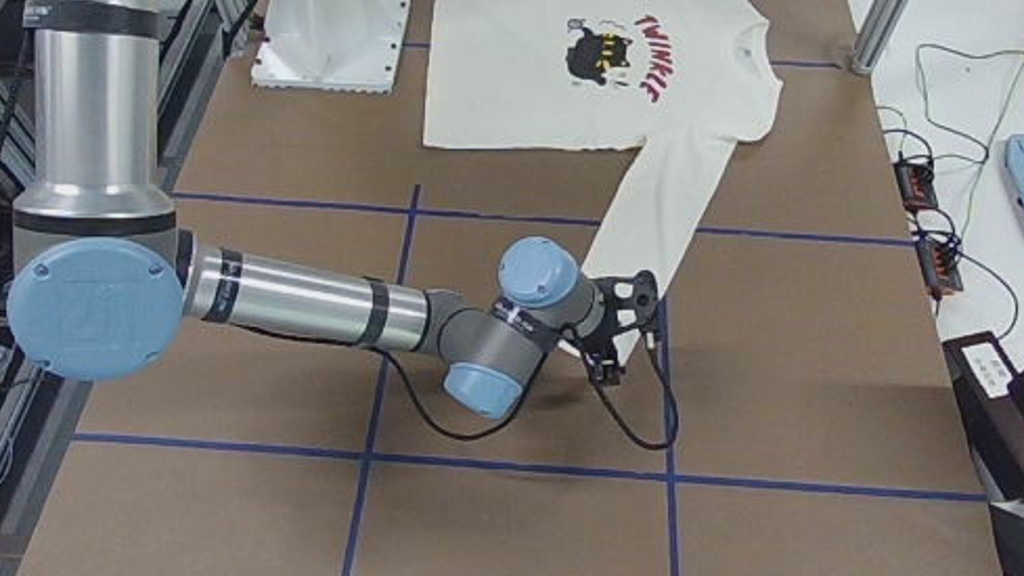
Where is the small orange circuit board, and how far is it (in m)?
(914, 176), 1.387 m
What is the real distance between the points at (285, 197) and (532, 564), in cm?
69.3
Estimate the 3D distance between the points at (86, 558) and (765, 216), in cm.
107.0
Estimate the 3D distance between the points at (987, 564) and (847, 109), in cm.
77.4
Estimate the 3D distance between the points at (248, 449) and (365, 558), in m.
0.219
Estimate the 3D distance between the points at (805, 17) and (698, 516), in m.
1.027
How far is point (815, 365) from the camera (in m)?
1.103
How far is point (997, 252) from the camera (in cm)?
134.1
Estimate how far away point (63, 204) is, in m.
0.571
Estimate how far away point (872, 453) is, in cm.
102.7
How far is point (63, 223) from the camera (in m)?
0.566
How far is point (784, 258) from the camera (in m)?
1.210
